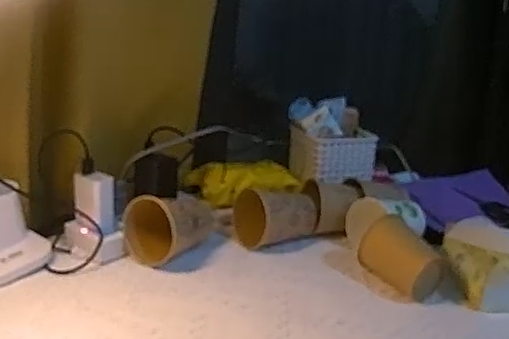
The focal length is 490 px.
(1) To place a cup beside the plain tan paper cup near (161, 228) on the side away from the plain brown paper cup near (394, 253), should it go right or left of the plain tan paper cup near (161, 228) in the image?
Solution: left
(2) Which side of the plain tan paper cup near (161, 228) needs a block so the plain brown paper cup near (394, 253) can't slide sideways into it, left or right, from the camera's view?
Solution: right
